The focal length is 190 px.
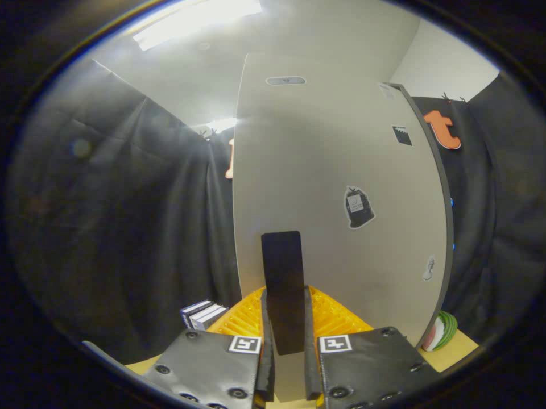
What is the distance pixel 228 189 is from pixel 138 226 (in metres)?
0.596

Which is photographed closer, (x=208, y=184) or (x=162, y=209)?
(x=162, y=209)

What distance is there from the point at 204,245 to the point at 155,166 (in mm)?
592

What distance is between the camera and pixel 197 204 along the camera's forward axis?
106.7 cm

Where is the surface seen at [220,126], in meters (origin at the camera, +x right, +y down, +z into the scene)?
(-0.450, -0.749, 1.398)

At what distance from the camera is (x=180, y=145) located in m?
0.971

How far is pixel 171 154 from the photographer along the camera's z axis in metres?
0.903

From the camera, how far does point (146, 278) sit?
0.609 meters

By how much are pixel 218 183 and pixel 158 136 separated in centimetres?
51.9

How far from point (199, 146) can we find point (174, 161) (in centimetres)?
30.6

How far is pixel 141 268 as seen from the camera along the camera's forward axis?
60.6 cm

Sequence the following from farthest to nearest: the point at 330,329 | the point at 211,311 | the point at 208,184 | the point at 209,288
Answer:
the point at 208,184 → the point at 209,288 → the point at 211,311 → the point at 330,329

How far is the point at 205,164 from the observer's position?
1.210 m

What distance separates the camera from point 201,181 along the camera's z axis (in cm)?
114.6

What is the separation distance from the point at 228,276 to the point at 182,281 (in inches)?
11.38

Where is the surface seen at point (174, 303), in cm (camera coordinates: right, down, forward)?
(-49.7, 53.2, 68.9)

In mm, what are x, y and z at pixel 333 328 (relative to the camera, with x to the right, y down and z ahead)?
(31, 79, 77)

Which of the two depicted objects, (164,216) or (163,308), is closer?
(163,308)

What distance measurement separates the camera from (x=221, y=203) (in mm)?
1112

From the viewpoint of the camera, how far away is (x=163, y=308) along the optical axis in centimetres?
61.9

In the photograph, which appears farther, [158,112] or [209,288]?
[209,288]

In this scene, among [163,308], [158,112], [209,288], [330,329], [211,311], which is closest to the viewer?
[330,329]

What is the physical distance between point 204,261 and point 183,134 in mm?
895
